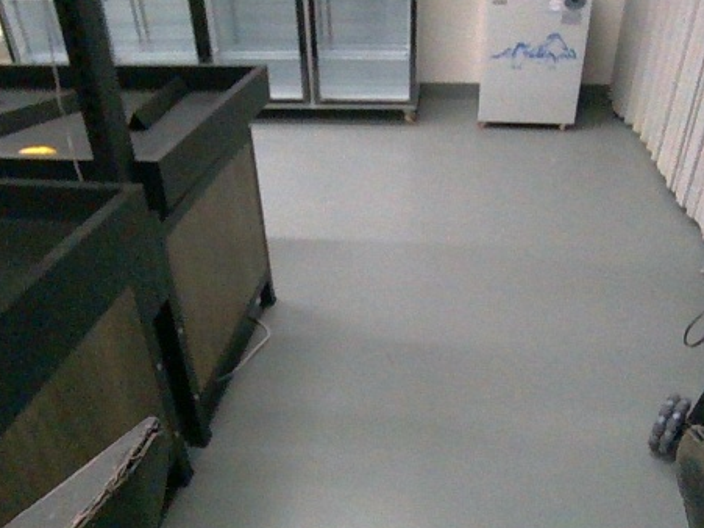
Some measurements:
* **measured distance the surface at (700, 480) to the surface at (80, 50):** 108.2 cm.
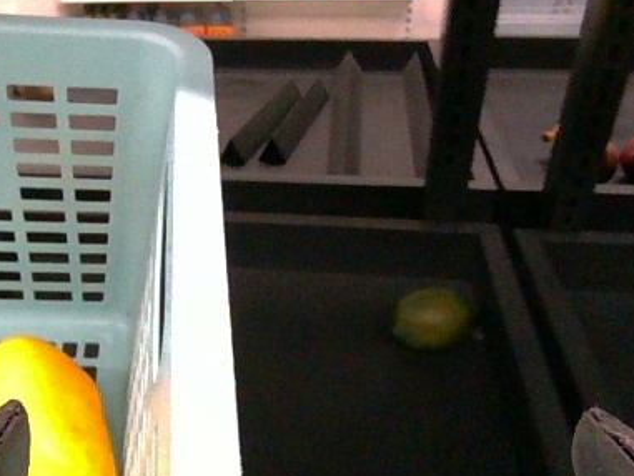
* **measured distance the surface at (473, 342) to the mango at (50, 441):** 55.0 cm.
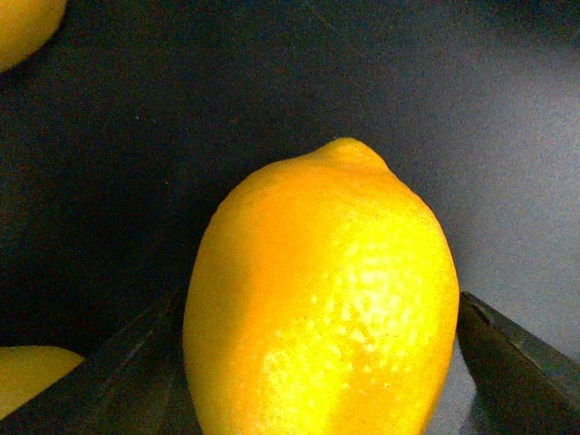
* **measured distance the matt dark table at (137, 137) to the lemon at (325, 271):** 9.2 cm.
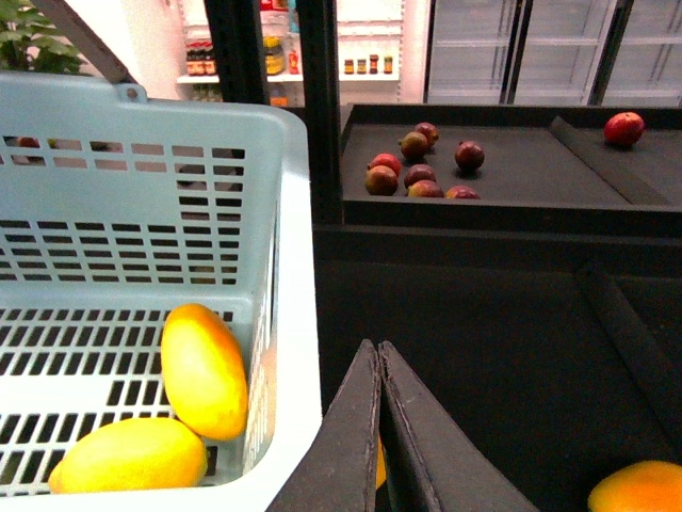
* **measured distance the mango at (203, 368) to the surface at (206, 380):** 1.0 cm.
